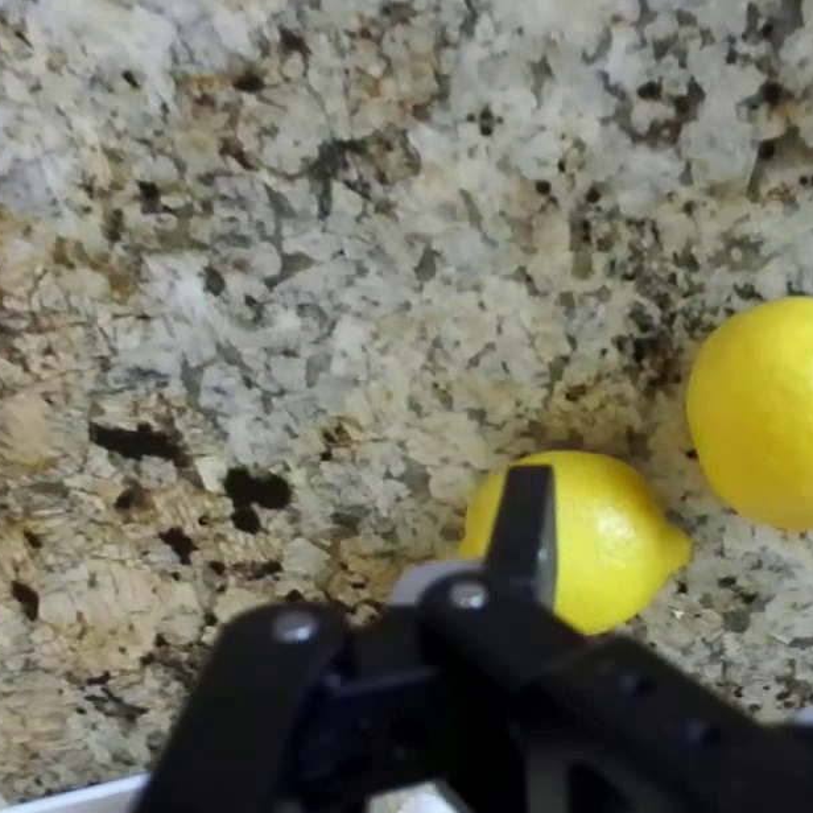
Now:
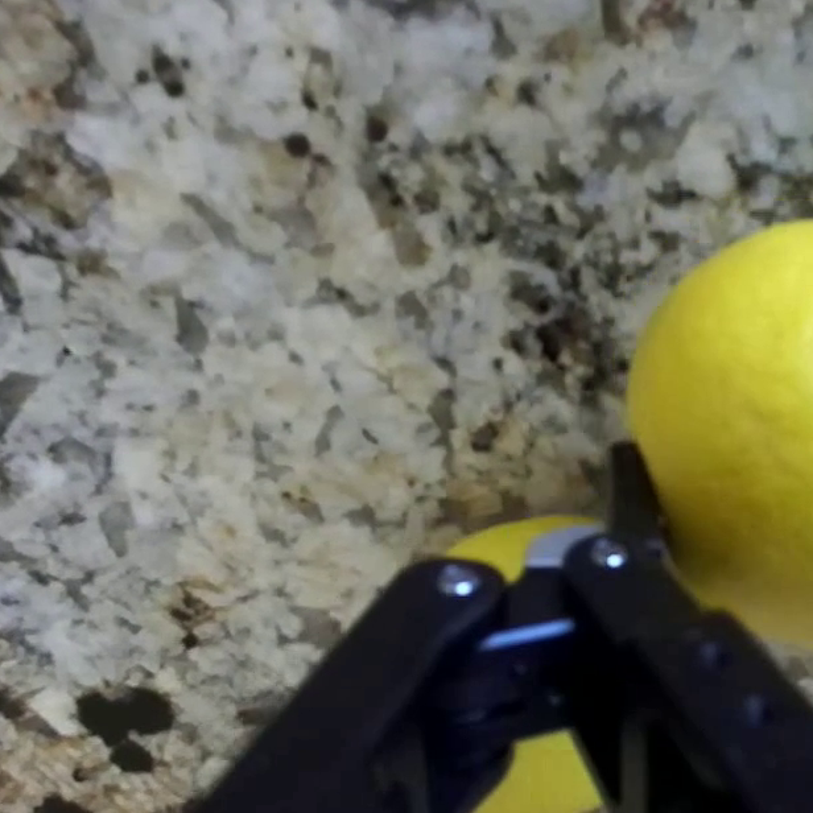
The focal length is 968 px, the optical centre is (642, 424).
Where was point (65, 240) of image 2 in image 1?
[375, 189]
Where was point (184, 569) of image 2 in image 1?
[346, 409]
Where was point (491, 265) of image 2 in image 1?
[625, 294]
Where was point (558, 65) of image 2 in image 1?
[713, 199]
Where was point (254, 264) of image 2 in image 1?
[483, 243]
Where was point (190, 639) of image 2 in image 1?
[327, 455]
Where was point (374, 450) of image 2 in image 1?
[503, 377]
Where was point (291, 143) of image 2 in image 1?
[540, 184]
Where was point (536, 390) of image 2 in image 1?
[620, 375]
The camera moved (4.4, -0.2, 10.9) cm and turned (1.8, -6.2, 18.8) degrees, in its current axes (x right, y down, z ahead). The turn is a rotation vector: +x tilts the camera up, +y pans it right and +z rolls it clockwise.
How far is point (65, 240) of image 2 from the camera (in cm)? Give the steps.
Same point in image 1: (375, 189)
Lens distortion: small
Corrected for the turn = (375, 189) rotated by (-1.8, 6.2, -18.8) degrees = (430, 305)
Parallax in x = 430 - 65 = 365 px
Pixels from centre = 430 - 642 = -212 px
Depth = (focal length × move right - pixels from centre × move ahead) / parallax = (968 × 4.4 - (-212) × 10.9) / 365 = (4259.2 - (-2310.8)) / 365 = 6570 / 365 = 18.0 cm
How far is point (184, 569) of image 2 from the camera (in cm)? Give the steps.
Same point in image 1: (346, 409)
Lens distortion: small
Corrected for the turn = (346, 409) rotated by (-1.8, 6.2, -18.8) degrees = (471, 516)
Parallax in x = 471 - 184 = 287 px
Pixels from centre = 471 - 642 = -171 px
Depth = (focal length × move right - pixels from centre × move ahead) / parallax = (968 × 4.4 - (-171) × 10.9) / 287 = (4259.2 - (-1863.9)) / 287 = 6123.1 / 287 = 21.3 cm
